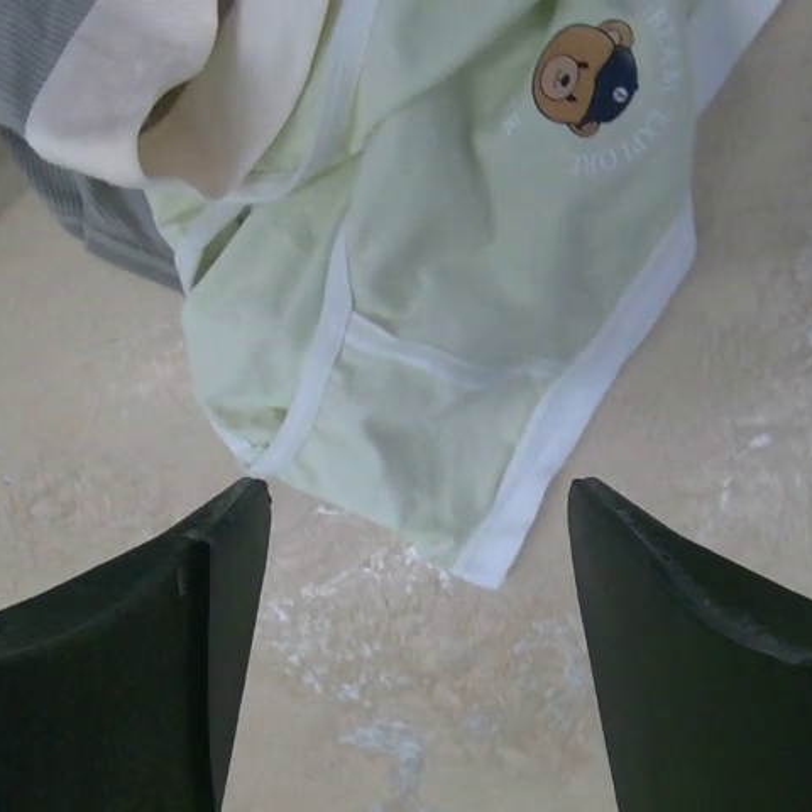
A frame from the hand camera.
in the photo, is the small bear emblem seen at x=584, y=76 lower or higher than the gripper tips The small bear emblem seen at x=584, y=76 is higher in the photo.
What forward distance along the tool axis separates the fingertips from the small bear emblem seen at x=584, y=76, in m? About 0.071 m along the axis.
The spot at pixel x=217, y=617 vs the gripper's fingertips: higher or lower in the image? The spot at pixel x=217, y=617 is lower in the image.
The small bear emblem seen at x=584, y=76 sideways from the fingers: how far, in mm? Maybe 35 mm to the right.
